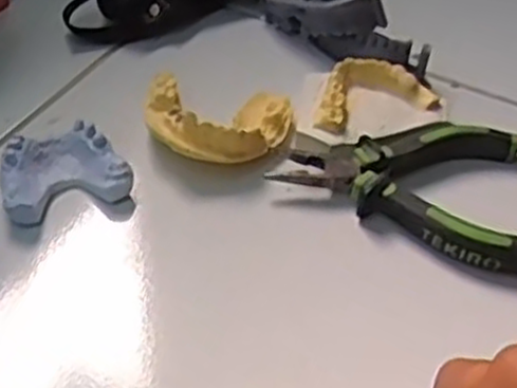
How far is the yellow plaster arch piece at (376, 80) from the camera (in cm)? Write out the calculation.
Edge pixels: (312, 126), (437, 94)
Actual span ≈ 6.4 cm
Span in pixels = √((437 - 312)² + (126 - 94)²) = 129 px
Focal length ≈ 810 px
Distance from the camera = focal length · actual span / span in pixels = 810 · 6.4 / 129 = 40.2 cm
